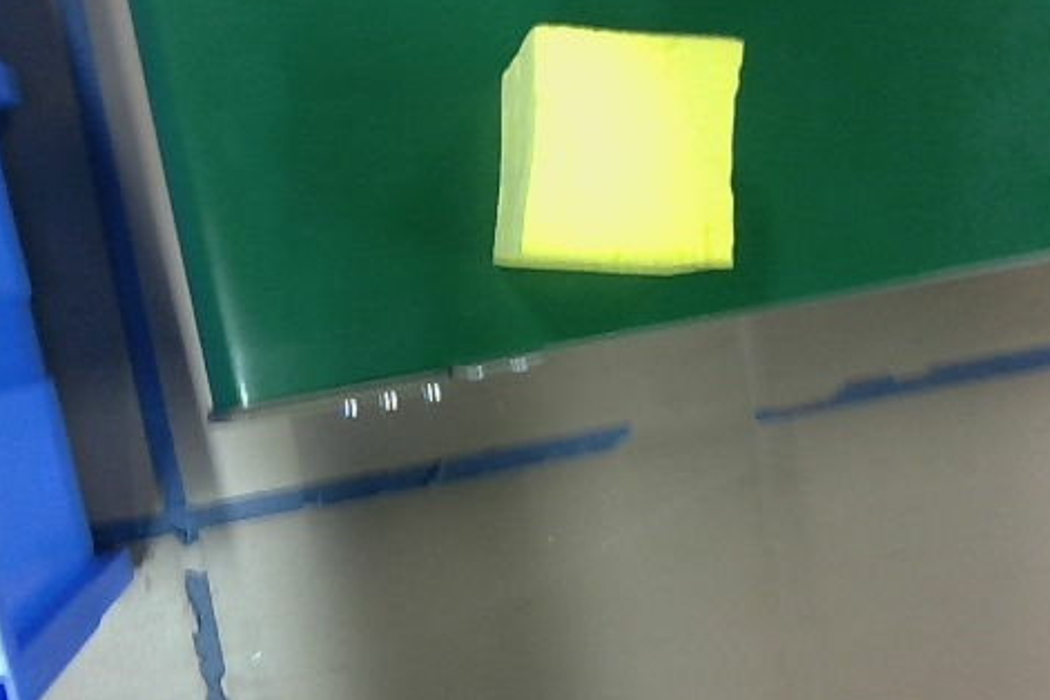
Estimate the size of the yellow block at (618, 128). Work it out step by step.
True size: about 6.9 cm
Opposite edges: (613, 271), (623, 33)
Size in the image = sqrt((623 - 613)^2 + (271 - 33)^2) = 238 px
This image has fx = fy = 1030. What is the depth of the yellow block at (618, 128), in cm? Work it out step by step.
Distance = focal length * true size / size in the image = 1030 * 6.9 / 238 = 29.9 cm
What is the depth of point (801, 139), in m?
0.335
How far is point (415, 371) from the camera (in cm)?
33.4
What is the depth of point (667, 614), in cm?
42.1
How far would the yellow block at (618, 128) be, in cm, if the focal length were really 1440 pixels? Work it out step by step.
Distance = focal length * true size / size in the image = 1440 * 6.9 / 238 = 41.7 cm
